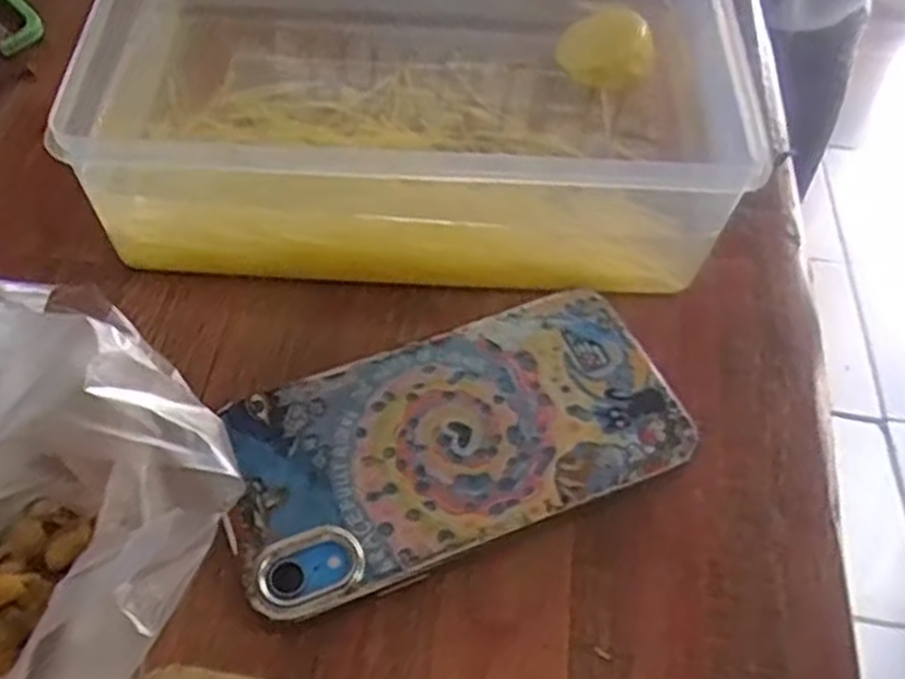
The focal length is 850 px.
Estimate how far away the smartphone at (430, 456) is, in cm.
28.0
